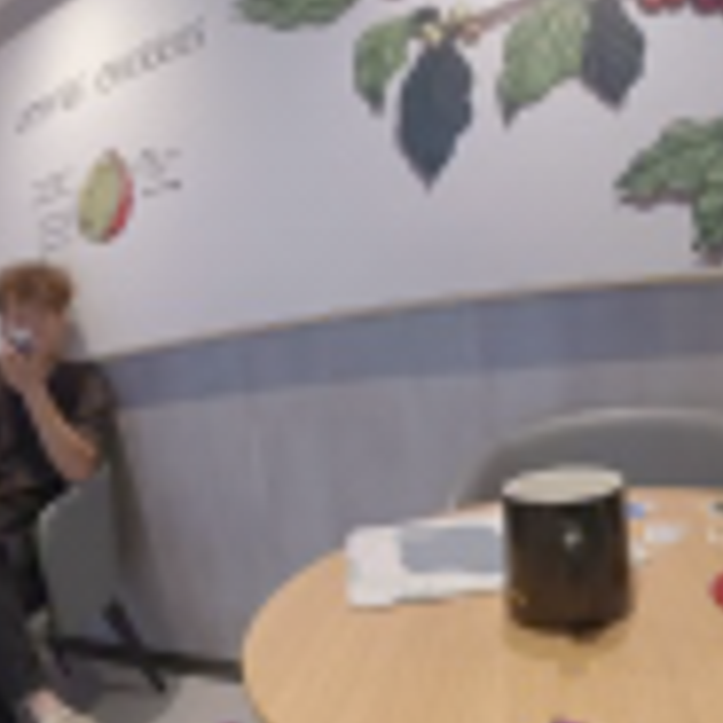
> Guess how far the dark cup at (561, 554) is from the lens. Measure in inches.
16.6 inches
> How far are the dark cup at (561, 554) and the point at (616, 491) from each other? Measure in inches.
2.3 inches
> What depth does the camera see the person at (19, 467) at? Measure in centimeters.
174.2 centimeters
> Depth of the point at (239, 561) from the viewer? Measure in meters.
1.860 meters
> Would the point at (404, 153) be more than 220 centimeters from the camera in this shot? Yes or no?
No
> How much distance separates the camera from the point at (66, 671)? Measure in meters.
2.121 meters
